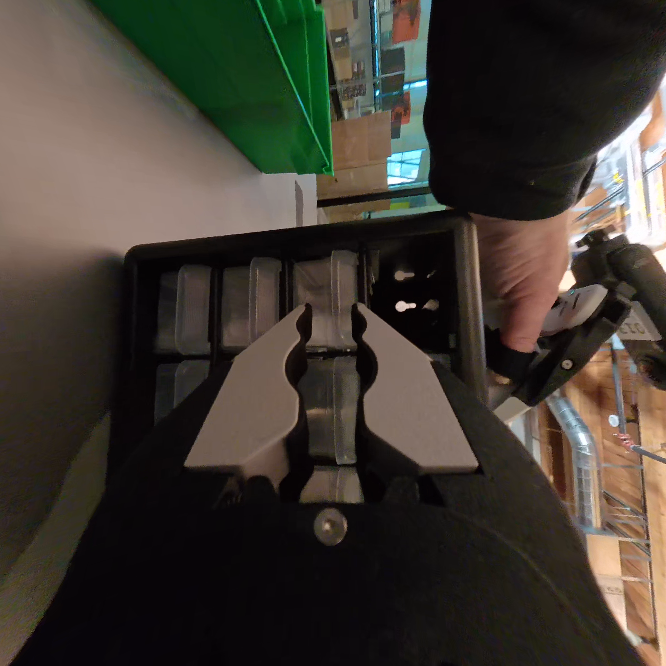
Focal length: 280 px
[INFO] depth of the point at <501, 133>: 4.9 in.
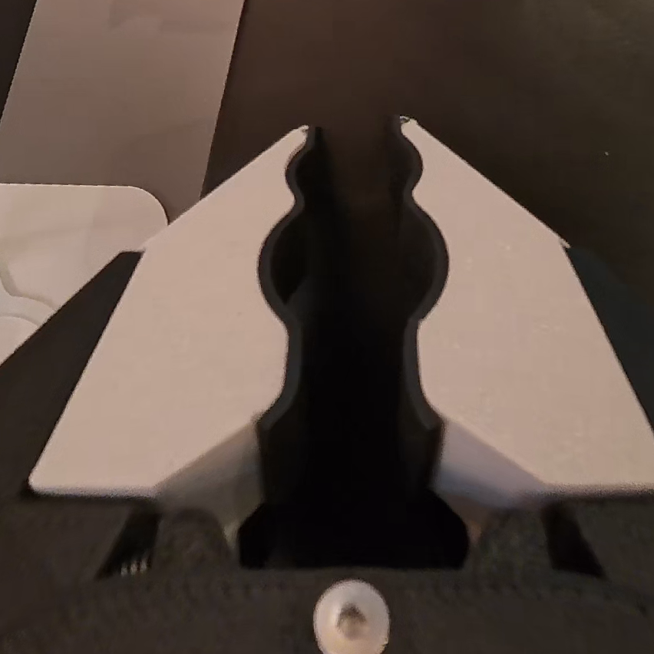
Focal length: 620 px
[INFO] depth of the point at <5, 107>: 15.6 in.
